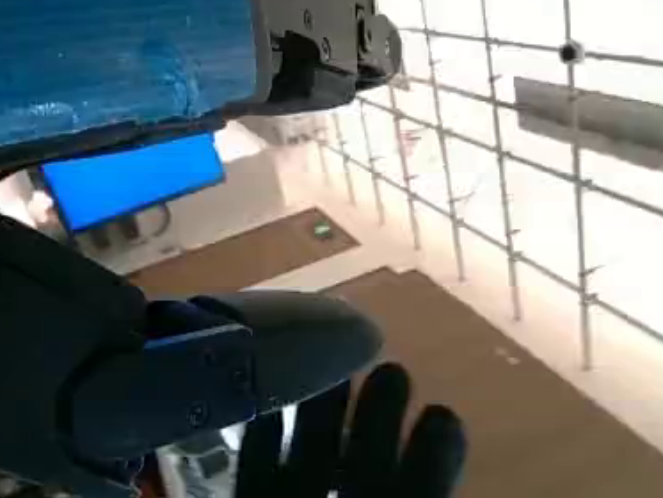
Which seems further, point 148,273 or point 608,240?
point 148,273

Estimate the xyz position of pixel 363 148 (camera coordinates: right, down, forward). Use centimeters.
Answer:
(21.5, -69.4, 485.2)

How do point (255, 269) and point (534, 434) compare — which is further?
point (255, 269)

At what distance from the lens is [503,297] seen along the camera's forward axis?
3742mm

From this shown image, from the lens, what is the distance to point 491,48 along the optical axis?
3.416 meters

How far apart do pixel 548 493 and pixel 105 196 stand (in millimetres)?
1946

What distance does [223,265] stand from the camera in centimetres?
456.3

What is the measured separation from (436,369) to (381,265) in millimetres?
1081

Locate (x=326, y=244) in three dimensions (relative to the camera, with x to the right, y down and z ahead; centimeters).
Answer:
(-4.1, -2.9, 456.2)

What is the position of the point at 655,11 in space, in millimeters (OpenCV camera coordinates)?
(1173, -865, 2614)

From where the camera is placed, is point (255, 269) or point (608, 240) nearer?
point (608, 240)

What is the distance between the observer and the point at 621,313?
10.663 ft

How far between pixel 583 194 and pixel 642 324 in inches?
24.62

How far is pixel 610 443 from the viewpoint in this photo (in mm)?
2686

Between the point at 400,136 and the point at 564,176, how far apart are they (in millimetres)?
1319

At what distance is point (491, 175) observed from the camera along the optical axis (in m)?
3.814

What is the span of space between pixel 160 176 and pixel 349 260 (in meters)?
3.041

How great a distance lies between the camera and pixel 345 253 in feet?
14.500

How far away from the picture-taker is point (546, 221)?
3561 mm

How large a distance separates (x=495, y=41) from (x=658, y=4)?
2.883 ft

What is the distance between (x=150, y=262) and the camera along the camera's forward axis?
193.79 inches
